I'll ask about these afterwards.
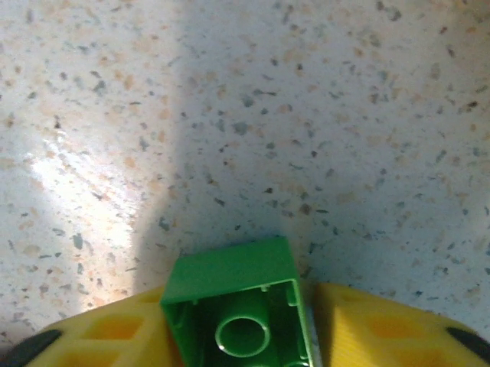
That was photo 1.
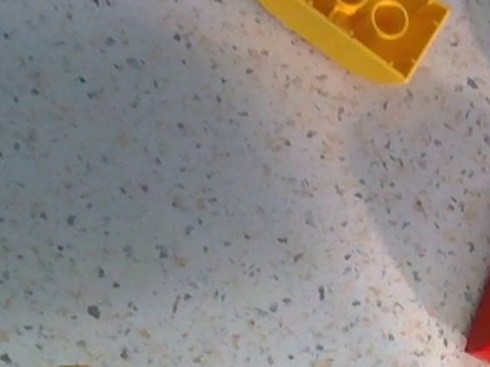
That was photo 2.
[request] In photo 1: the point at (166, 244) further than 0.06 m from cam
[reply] Yes
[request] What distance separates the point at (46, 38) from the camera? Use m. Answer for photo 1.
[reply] The camera is 0.071 m from the point at (46, 38).
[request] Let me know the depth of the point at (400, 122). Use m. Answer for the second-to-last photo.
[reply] 0.078 m from the camera.
